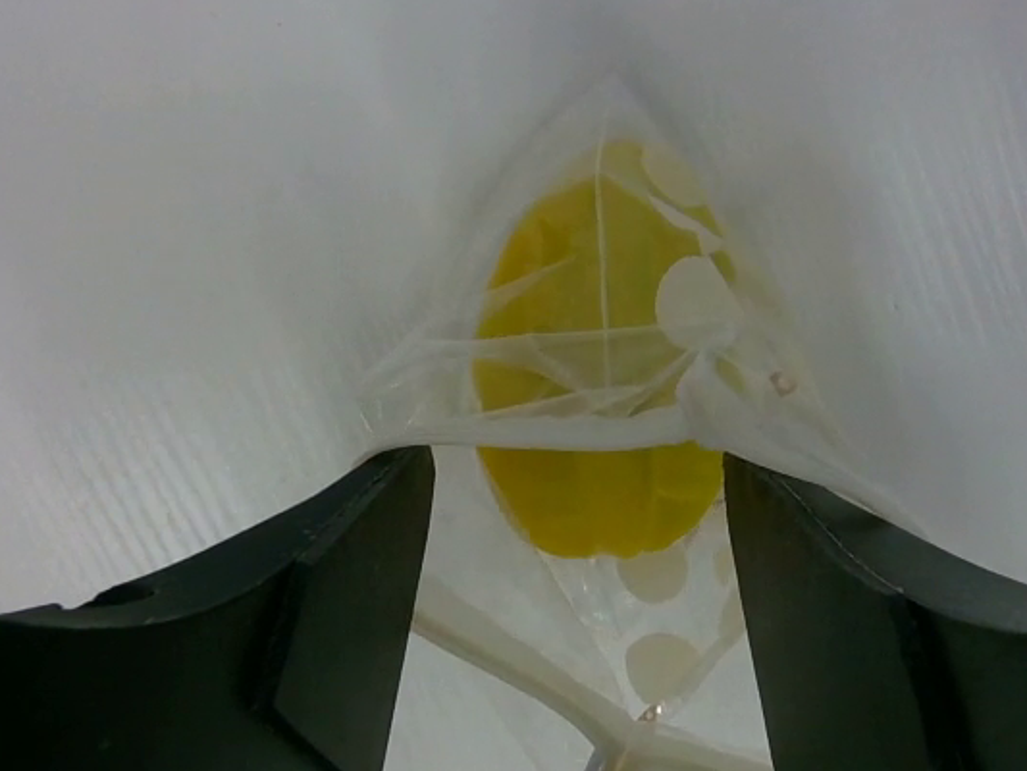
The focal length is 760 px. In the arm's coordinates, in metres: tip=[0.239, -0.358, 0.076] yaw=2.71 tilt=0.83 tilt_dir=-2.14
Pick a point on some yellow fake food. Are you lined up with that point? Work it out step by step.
Yellow fake food: at (584, 349)
Spot straight below the gripper: (549, 419)
Offset right in the picture: about 0.004 m
Offset up in the picture: about 0.020 m
Picture right, in the arm's axes = (cos(yaw), sin(yaw)) = (cos(2.71), sin(2.71)) = (-0.908, 0.418)
Picture up, in the arm's axes = (-sin(yaw), cos(yaw)) = (-0.418, -0.908)
Move = offset right * picture right + offset up * picture up = 0.004 * (-0.908, 0.418) + 0.020 * (-0.418, -0.908) = (-0.012, -0.016) m
New position = tip + move = (0.239, -0.358) + (-0.012, -0.016) = (0.227, -0.374) m
Length of the move = sqrt((-0.012)^2 + (-0.016)^2) = 0.02000 m
Lined up (within 0.02 m)? 0.02000 >= 0.02, so no
